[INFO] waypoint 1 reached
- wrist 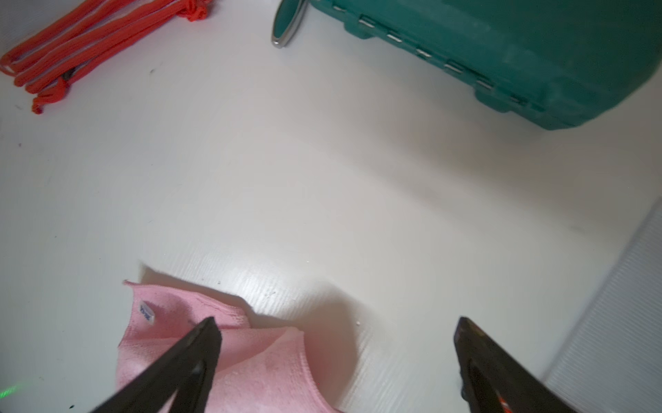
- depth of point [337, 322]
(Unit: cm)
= 21.2
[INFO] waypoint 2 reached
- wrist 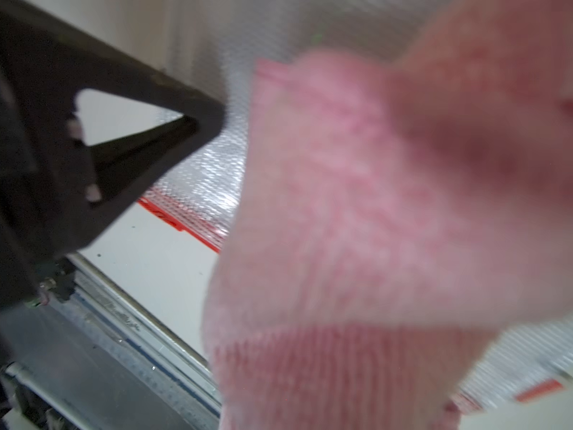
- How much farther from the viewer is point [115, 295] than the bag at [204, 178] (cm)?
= 11.0
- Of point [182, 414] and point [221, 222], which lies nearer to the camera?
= point [221, 222]
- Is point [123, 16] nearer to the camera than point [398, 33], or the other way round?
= point [398, 33]
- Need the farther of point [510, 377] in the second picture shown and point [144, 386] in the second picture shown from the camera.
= point [144, 386] in the second picture shown
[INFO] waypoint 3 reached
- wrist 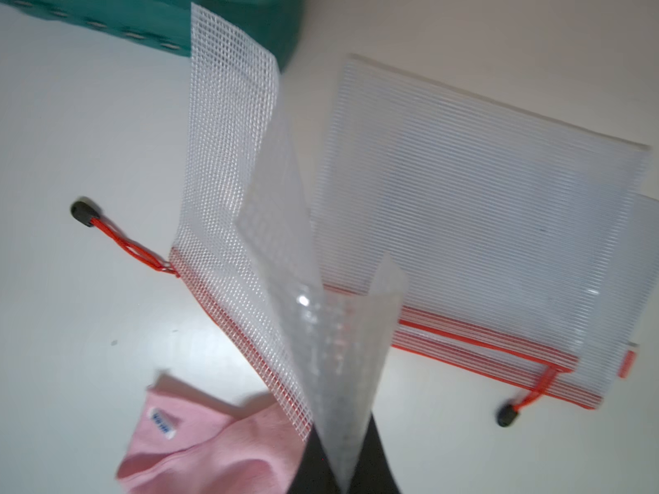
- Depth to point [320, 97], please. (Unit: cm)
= 21.0
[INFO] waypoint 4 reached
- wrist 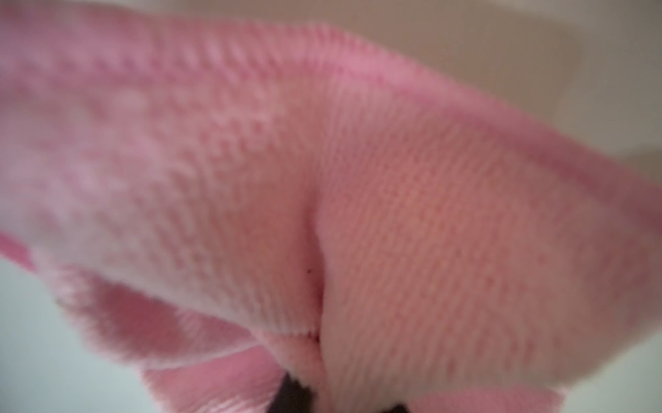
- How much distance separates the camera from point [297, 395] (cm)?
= 6.4
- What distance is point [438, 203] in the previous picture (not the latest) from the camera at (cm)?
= 22.0
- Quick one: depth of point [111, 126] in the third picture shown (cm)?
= 21.8
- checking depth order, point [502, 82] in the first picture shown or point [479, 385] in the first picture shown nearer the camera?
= point [479, 385] in the first picture shown
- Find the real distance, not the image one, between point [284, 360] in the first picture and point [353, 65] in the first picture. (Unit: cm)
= 23.3
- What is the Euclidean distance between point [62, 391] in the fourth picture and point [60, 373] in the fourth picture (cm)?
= 1.2
